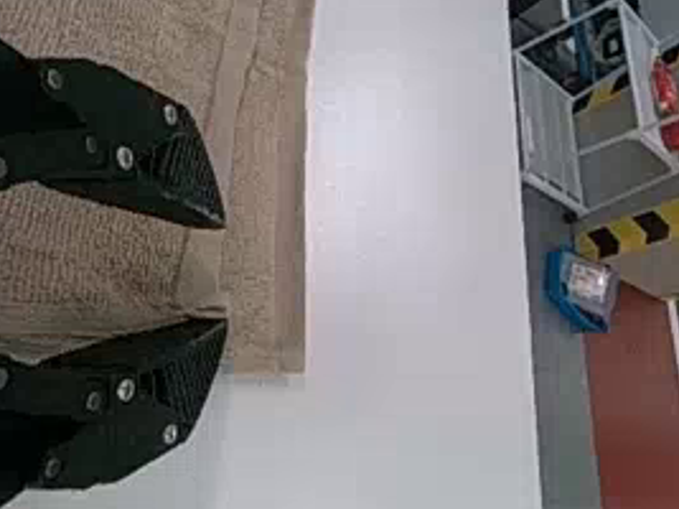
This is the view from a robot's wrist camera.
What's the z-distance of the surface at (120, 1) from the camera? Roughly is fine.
0.24 meters.
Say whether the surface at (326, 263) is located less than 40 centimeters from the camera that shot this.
Yep.
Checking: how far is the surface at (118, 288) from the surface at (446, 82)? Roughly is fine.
0.26 meters.
